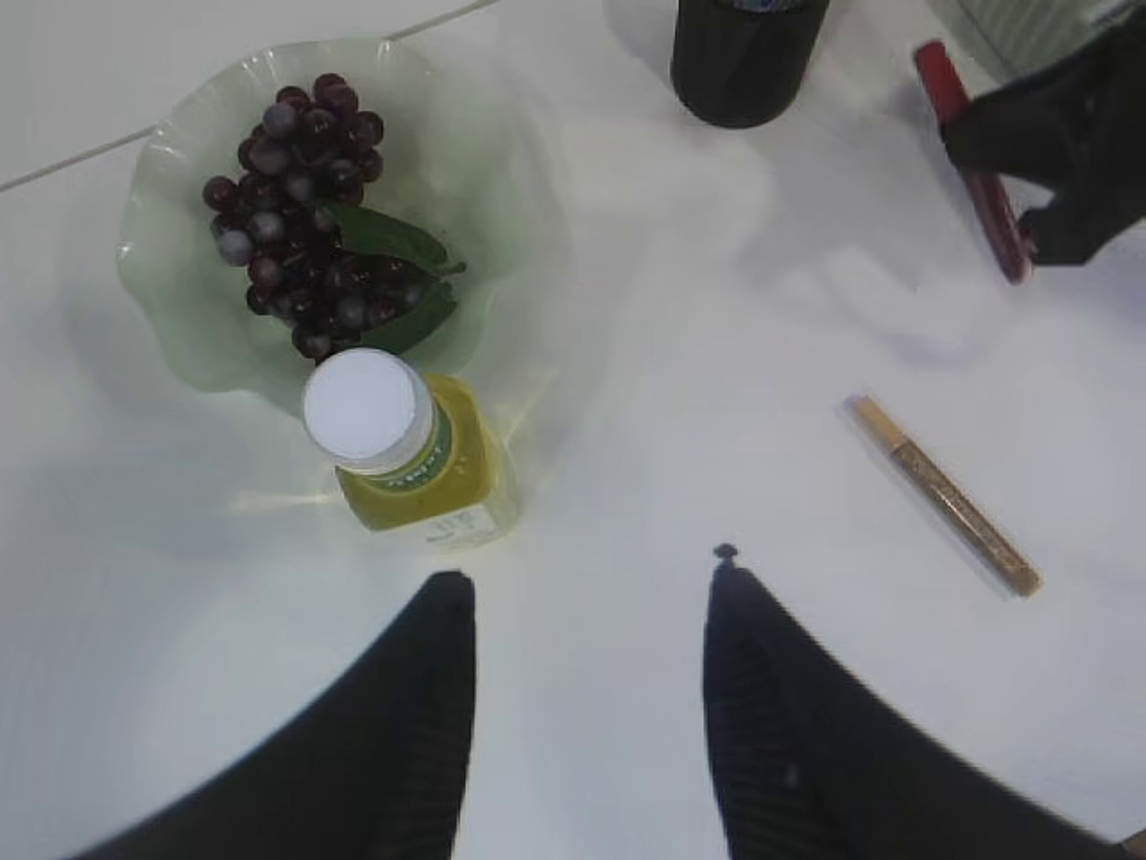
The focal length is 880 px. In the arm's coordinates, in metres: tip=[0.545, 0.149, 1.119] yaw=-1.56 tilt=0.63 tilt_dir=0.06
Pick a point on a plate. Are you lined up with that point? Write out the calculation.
Plate: pixel (165, 303)
Spot straight below the gripper: (602, 633)
Error right in the image ~ -0.230 m
Error up in the image ~ 0.167 m
Image right, in the arm's axes = (cos(yaw), sin(yaw)) = (cos(-1.56), sin(-1.56)) = (0.011, -1.000)
Image up, in the arm's axes = (-sin(yaw), cos(yaw)) = (1.000, 0.011)
Move = error right * image right + error up * image up = -0.230 * (0.011, -1.000) + 0.167 * (1.000, 0.011) = (0.164, 0.232) m
Goal = tip + move = (0.545, 0.149) + (0.164, 0.232) = (0.709, 0.381) m
Length of the move = sqrt(0.164**2 + 0.232**2) = 0.284 m
Lined up (within 0.02 m)? 0.284 >= 0.02, so no
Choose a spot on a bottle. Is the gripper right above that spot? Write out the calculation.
Bottle: pixel (401, 454)
Spot straight below the gripper: (602, 633)
Error right in the image ~ -0.066 m
Error up in the image ~ 0.058 m
Image right, in the arm's axes = (cos(yaw), sin(yaw)) = (cos(-1.56), sin(-1.56)) = (0.011, -1.000)
Image up, in the arm's axes = (-sin(yaw), cos(yaw)) = (1.000, 0.011)
Move = error right * image right + error up * image up = -0.066 * (0.011, -1.000) + 0.058 * (1.000, 0.011) = (0.057, 0.067) m
Goal = tip + move = (0.545, 0.149) + (0.057, 0.067) = (0.602, 0.216) m
Length of the move = sqrt(0.057**2 + 0.067**2) = 0.088 m
Lined up (within 0.02 m)? 0.088 >= 0.02, so no
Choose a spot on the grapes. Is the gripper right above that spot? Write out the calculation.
Grapes: pixel (307, 208)
Spot straight below the gripper: (602, 633)
Error right in the image ~ -0.157 m
Error up in the image ~ 0.218 m
Image right, in the arm's axes = (cos(yaw), sin(yaw)) = (cos(-1.56), sin(-1.56)) = (0.011, -1.000)
Image up, in the arm's axes = (-sin(yaw), cos(yaw)) = (1.000, 0.011)
Move = error right * image right + error up * image up = -0.157 * (0.011, -1.000) + 0.218 * (1.000, 0.011) = (0.216, 0.159) m
Goal = tip + move = (0.545, 0.149) + (0.216, 0.159) = (0.761, 0.308) m
Length of the move = sqrt(0.216**2 + 0.159**2) = 0.268 m
Lined up (within 0.02 m)? 0.268 >= 0.02, so no
